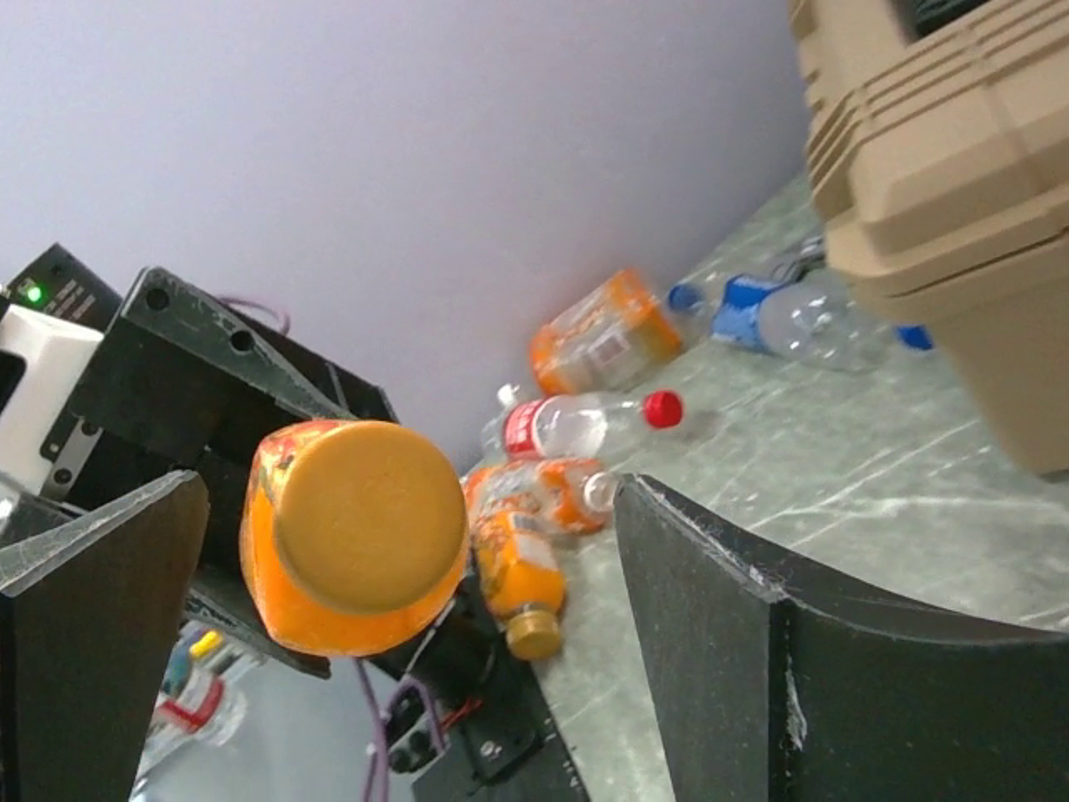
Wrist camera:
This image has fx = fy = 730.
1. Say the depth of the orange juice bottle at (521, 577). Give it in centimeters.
I'd say 57.1 centimeters.
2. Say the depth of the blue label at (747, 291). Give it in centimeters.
I'd say 60.9 centimeters.
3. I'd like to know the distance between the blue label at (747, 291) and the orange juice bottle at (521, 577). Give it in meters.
Approximately 0.305 meters.
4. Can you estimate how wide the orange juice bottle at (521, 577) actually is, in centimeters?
Just about 6.3 centimeters.
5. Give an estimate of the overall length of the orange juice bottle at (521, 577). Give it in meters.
0.121 meters or so.
